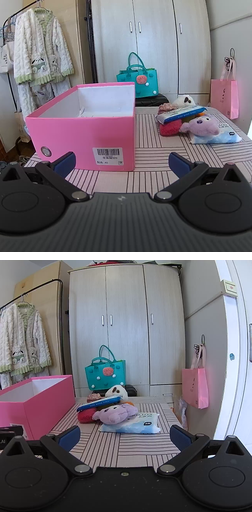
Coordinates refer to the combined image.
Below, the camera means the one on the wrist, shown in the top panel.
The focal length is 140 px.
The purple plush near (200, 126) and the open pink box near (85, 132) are 24.9 centimeters apart.
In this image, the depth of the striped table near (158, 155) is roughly 29.9 centimeters.
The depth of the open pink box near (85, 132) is 22.2 centimeters.
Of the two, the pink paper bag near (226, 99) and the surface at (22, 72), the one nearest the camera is the surface at (22, 72).
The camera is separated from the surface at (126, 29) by 99.7 centimeters.
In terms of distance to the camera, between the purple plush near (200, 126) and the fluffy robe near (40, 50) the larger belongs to the fluffy robe.
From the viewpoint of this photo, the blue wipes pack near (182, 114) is 34.0 centimeters away.
